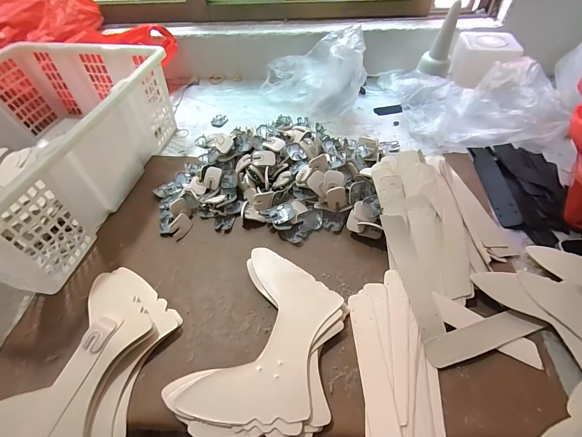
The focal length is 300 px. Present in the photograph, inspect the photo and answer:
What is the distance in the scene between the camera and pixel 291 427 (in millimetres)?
309

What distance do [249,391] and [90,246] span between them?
1.141ft

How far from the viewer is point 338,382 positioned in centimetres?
35.0

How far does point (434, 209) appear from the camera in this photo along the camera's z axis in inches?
16.78

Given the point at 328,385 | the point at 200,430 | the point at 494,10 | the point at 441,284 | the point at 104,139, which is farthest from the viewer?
the point at 494,10

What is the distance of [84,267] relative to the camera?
18.03 inches

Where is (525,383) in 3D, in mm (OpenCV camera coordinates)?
(271, 191, 344)

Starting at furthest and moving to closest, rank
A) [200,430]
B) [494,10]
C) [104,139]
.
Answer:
[494,10]
[104,139]
[200,430]

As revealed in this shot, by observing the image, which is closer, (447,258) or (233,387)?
(233,387)

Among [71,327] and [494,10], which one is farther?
[494,10]

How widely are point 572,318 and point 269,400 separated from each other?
38.3 centimetres

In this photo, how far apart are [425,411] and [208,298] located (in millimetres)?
299

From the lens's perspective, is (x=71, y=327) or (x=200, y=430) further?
(x=71, y=327)

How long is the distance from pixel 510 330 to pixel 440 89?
1.528 feet

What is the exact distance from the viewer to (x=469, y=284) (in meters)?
0.394

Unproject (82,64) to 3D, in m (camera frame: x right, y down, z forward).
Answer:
(-0.438, -0.324, 0.624)

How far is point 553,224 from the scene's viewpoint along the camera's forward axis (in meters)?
0.474

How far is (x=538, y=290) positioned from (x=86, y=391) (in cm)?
56.8

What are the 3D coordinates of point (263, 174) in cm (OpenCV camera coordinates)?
(-4.7, -7.5, 51.4)

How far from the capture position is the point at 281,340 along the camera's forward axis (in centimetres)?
36.5

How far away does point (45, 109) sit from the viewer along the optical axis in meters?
0.689

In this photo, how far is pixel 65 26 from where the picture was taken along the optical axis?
709 mm

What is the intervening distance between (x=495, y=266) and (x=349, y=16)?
692 mm
